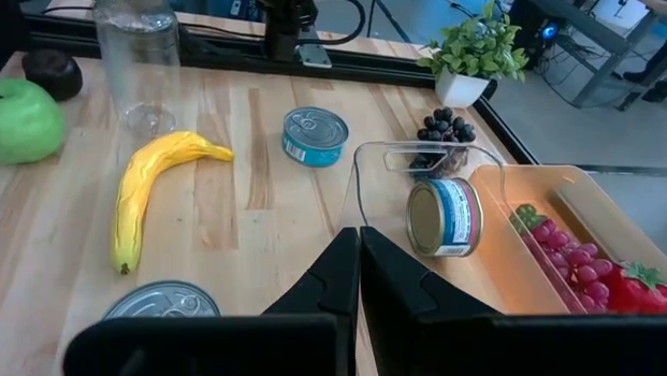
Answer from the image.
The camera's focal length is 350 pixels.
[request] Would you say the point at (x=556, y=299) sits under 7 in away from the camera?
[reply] no
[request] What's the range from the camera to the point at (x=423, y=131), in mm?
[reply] 513
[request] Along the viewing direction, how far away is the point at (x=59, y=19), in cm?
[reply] 49.6
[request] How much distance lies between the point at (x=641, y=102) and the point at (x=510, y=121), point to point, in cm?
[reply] 202.2
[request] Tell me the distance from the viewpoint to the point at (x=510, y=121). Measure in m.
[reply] 2.476
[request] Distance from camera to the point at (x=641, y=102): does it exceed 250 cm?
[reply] yes
